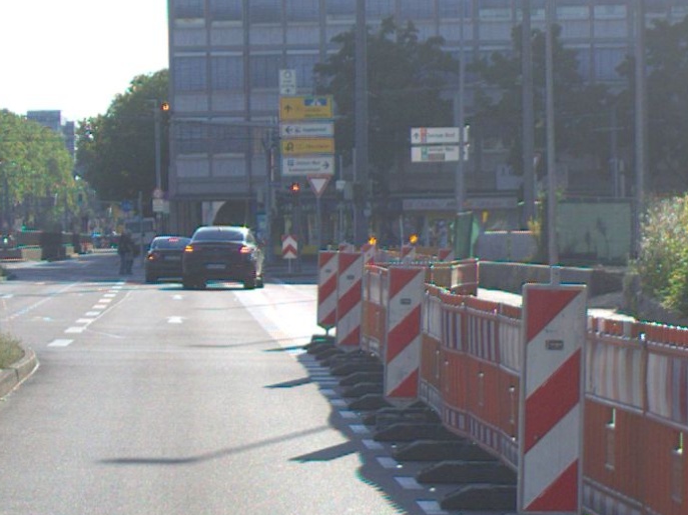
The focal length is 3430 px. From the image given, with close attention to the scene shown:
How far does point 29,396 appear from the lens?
101ft

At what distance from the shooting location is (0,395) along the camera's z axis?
92.6ft

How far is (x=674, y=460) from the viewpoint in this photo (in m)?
15.1

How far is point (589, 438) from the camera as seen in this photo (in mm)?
15616

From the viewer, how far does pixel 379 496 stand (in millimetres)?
20299

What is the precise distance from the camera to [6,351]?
34.7 m

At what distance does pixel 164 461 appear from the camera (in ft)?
74.7
